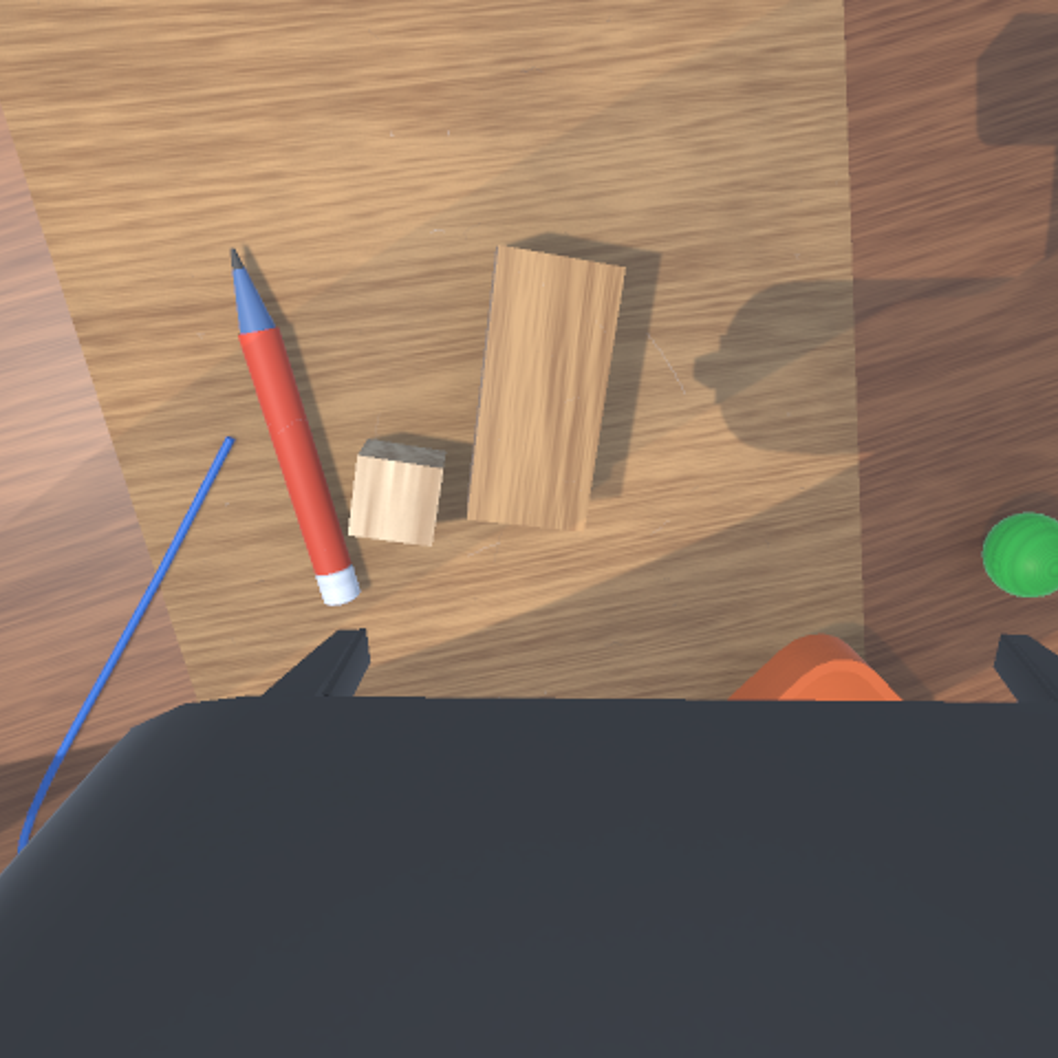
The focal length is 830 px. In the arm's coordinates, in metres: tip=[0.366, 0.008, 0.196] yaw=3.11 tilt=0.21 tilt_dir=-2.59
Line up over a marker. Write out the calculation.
Marker: at (294, 441)
Where the gripper would land: (569, 440)
Gap right in the image ≈ -0.104 m
Gap up in the image ≈ -0.004 m
Image right, in the arm's axes = (cos(yaw), sin(yaw)) = (cos(3.11), sin(3.11)) = (-1.000, 0.032)
Image up, in the arm's axes = (-sin(yaw), cos(yaw)) = (-0.032, -1.000)
Move = gap right × image right + gap up × image up = -0.104 × (-1.000, 0.032) + (-0.004) × (-0.032, -1.000) = (0.104, 0.001) m
New position = tip + move = (0.366, 0.008) + (0.104, 0.001) = (0.470, 0.009) m
Distance to move = √(0.104² + 0.001²) = 0.104 m
Lined up to begin with (within 0.02 m)? 0.104 ≥ 0.02, so no
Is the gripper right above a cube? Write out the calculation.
Cube: at (395, 492)
Where the gripper would land: (569, 440)
Gap right in the image ≈ -0.065 m
Gap up in the image ≈ -0.021 m
Image right, in the arm's axes = (cos(yaw), sin(yaw)) = (cos(3.11), sin(3.11)) = (-1.000, 0.032)
Image up, in the arm's axes = (-sin(yaw), cos(yaw)) = (-0.032, -1.000)
Move = gap right × image right + gap up × image up = -0.065 × (-1.000, 0.032) + (-0.021) × (-0.032, -1.000) = (0.066, 0.019) m
New position = tip + move = (0.366, 0.008) + (0.066, 0.019) = (0.432, 0.027) m
Distance to move = √(0.066² + 0.019²) = 0.069 m
Lined up (within 0.02 m)? 0.069 ≥ 0.02, so no
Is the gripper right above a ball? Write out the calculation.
Ball: at (1030, 554)
Where the gripper would land: (569, 440)
Gap right in the image ≈ 0.207 m
Gap up in the image ≈ -0.058 m
Image right, in the arm's axes = (cos(yaw), sin(yaw)) = (cos(3.11), sin(3.11)) = (-1.000, 0.032)
Image up, in the arm's axes = (-sin(yaw), cos(yaw)) = (-0.032, -1.000)
Move = gap right × image right + gap up × image up = 0.207 × (-1.000, 0.032) + (-0.058) × (-0.032, -1.000) = (-0.205, 0.065) m
New position = tip + move = (0.366, 0.008) + (-0.205, 0.065) = (0.161, 0.073) m
Distance to move = √((-0.205)² + 0.065²) = 0.215 m
Lined up (within 0.02 m)? 0.215 ≥ 0.02, so no
